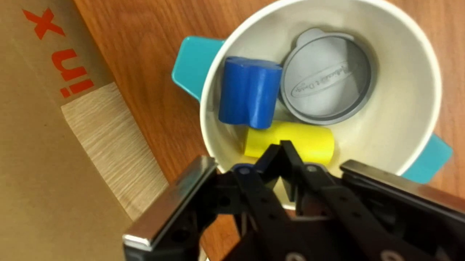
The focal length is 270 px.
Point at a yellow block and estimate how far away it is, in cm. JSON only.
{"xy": [310, 142], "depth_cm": 18.8}
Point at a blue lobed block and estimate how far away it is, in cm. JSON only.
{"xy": [250, 92], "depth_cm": 16.0}
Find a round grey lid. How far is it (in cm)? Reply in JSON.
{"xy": [326, 79], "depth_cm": 19.4}
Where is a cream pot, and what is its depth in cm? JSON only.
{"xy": [431, 83], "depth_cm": 13.6}
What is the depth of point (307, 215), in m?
0.120
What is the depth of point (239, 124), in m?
0.168
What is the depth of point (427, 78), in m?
0.138
